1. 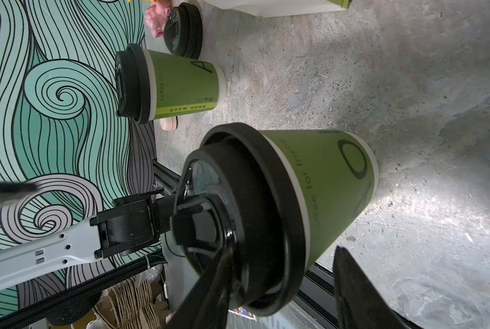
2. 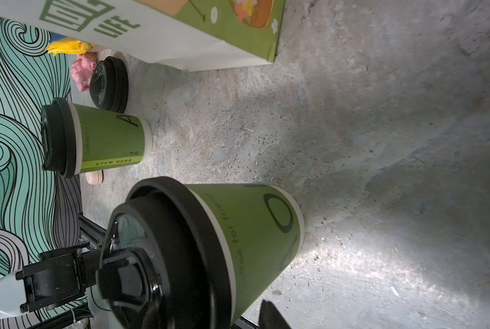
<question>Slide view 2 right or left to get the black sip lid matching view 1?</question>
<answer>right</answer>
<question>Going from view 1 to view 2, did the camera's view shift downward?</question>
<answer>no</answer>
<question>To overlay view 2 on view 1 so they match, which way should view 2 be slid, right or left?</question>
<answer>right</answer>
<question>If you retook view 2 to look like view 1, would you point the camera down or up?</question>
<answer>down</answer>
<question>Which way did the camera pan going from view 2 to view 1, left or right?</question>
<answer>left</answer>
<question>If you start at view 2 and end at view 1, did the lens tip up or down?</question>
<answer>down</answer>
